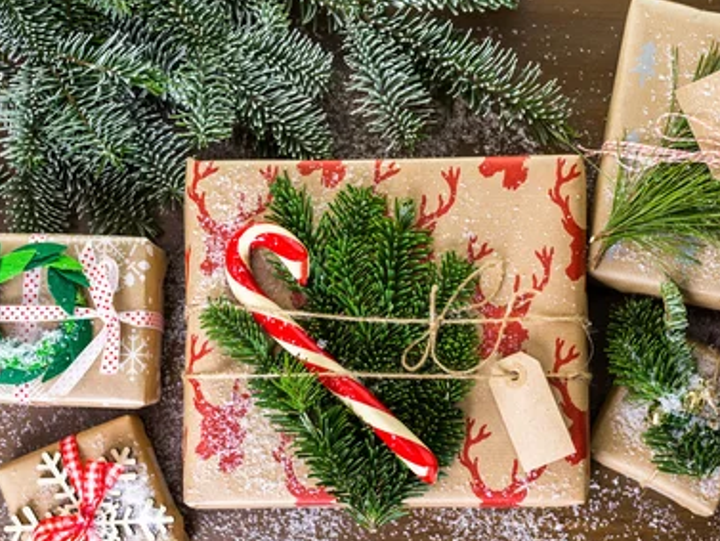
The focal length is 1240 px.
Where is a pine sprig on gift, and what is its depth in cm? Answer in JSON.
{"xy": [360, 285], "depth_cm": 75.2}
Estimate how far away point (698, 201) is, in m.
0.763
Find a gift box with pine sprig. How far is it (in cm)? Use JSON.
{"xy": [386, 329], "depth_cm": 75.6}
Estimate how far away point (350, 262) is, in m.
0.750
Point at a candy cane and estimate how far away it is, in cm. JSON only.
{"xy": [310, 346], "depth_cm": 74.4}
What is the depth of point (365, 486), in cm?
73.7
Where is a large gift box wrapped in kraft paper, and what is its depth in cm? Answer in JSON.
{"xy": [459, 222], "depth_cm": 78.5}
